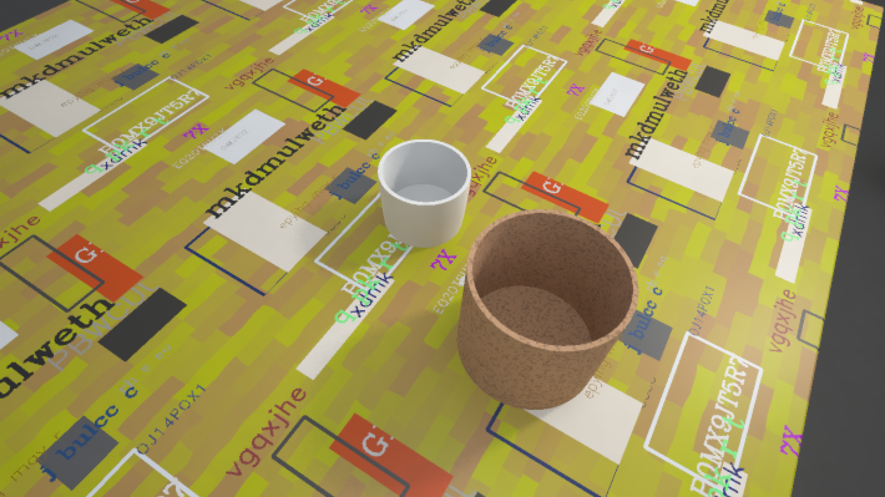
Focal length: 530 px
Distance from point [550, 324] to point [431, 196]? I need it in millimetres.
143 mm.
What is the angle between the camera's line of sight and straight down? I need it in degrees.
38°.
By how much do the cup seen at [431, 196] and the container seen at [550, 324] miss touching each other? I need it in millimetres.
51 mm.
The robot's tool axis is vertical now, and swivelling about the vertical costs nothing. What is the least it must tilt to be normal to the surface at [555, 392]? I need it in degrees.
90°.
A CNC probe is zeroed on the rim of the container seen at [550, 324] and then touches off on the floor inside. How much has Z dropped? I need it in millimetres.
81 mm.
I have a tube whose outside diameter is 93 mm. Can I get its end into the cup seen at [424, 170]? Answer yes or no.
No.
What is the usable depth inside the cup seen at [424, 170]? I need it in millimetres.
44 mm.
